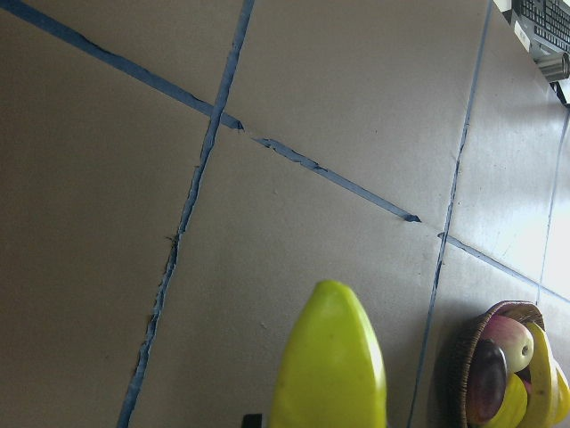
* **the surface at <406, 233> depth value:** 53 cm
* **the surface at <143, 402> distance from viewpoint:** 32 cm
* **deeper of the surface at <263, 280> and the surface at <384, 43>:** the surface at <384, 43>
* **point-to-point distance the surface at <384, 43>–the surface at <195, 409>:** 44 cm
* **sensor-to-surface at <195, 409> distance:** 35 cm
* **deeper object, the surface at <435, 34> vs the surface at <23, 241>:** the surface at <435, 34>
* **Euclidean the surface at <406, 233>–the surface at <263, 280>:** 23 cm
